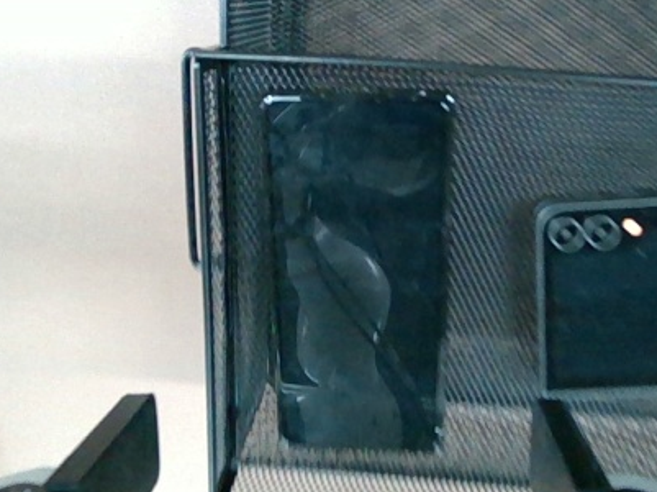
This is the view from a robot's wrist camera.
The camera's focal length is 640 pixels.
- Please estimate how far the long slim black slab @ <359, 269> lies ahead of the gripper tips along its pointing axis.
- 14 centimetres
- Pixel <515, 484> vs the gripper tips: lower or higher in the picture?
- lower
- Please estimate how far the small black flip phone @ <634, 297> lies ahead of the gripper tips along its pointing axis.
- 8 centimetres
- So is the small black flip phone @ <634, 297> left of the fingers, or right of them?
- right
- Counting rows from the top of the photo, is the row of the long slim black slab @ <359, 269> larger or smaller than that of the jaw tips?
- smaller
